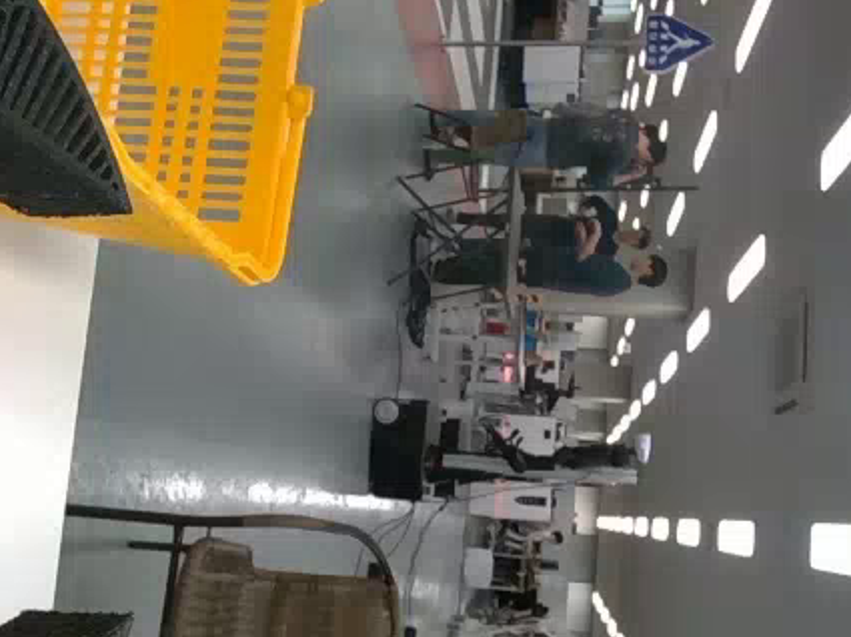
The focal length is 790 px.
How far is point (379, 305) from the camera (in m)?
4.642
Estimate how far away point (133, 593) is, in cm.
208.1
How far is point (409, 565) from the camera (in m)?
5.957
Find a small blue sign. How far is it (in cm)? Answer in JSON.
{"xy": [675, 41], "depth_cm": 566.6}
